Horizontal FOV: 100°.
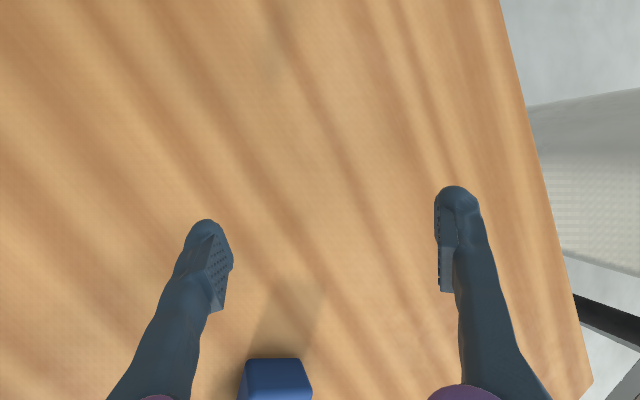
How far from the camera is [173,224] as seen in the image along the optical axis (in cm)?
19.1

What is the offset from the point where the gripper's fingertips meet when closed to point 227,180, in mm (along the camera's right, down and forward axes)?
(-71, -28, 64)

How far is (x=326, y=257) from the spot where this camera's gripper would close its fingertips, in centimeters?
10.9

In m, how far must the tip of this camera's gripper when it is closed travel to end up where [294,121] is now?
0.107

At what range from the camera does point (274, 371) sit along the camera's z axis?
21.6 centimetres

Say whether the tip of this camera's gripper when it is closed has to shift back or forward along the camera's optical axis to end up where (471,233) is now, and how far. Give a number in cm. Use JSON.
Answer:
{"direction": "back", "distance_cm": 4.0}

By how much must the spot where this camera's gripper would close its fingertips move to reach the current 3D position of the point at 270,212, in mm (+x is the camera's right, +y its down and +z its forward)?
(-42, -4, 79)

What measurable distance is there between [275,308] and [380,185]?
140 millimetres

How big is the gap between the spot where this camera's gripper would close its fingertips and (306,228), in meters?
0.093

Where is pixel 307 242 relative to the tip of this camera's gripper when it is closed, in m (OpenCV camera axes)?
(-0.013, 0.022, 0.094)

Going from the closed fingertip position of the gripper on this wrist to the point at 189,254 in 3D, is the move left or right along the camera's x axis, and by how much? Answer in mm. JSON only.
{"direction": "left", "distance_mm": 59}

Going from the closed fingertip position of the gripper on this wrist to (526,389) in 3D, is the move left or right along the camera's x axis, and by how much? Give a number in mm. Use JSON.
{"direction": "right", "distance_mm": 36}

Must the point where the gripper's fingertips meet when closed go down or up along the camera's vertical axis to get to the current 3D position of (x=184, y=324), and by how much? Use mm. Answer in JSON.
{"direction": "down", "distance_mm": 26}

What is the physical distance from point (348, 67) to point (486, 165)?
181 millimetres

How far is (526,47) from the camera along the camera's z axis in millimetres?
1235

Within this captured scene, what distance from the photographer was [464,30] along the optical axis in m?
0.250

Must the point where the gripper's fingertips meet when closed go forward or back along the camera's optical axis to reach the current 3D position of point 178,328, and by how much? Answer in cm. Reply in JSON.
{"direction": "back", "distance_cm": 5.2}

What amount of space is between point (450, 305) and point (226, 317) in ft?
0.771

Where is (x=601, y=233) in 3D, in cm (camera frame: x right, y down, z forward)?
(71.6, 8.5, 69.0)

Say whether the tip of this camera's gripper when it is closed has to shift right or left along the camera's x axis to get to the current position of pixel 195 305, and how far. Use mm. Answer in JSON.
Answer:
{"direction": "left", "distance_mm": 48}
